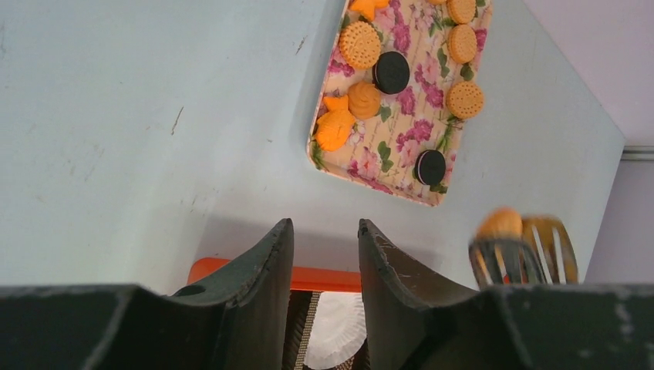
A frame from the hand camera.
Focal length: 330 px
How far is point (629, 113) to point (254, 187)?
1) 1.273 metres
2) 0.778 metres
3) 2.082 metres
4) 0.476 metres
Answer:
2)
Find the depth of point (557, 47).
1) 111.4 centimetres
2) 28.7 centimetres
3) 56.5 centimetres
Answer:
3)
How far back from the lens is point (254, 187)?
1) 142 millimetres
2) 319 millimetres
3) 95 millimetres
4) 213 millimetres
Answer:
2)
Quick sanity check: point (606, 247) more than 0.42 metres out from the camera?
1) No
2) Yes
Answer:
2)
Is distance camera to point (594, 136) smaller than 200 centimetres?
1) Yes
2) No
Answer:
1)
